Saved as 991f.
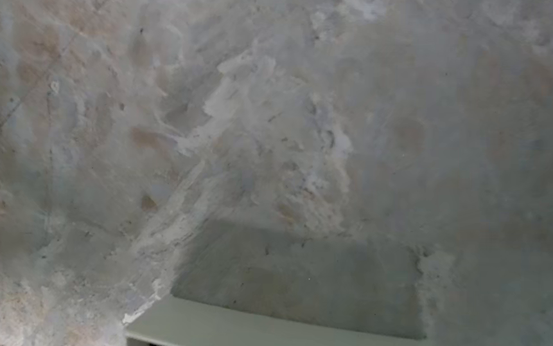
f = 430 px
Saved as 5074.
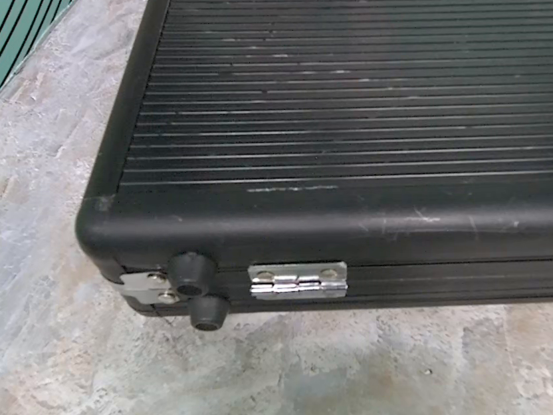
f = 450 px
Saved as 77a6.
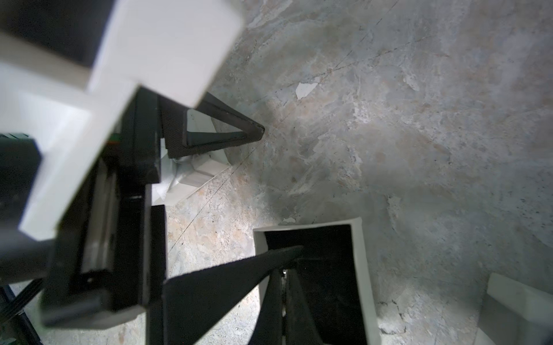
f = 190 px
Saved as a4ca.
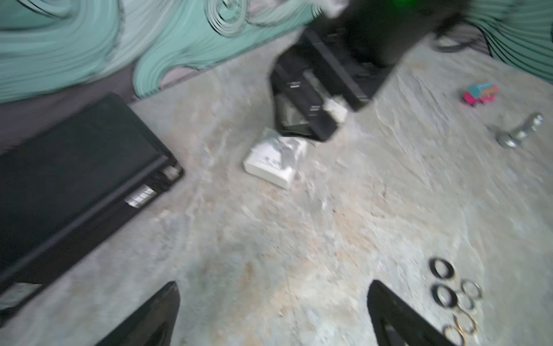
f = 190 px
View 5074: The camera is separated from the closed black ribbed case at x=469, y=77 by 16.8 centimeters.
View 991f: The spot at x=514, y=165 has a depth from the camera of 12.2 centimeters.
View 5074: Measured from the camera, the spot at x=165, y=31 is 20.8 centimeters away.
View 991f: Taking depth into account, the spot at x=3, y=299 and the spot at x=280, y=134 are 9.9 centimeters apart.
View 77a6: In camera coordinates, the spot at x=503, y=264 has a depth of 11.6 centimeters.
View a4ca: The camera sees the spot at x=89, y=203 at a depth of 25.2 centimeters.
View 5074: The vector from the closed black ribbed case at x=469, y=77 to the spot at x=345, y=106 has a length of 5.2 centimeters.
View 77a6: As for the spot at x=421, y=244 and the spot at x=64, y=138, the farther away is the spot at x=421, y=244.
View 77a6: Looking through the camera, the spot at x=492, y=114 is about 13.0 centimeters away.
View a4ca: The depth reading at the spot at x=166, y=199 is 31.3 centimeters.
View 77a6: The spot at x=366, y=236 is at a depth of 14.4 centimeters.
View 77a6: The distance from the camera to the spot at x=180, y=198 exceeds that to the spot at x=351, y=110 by 3.0 centimeters.
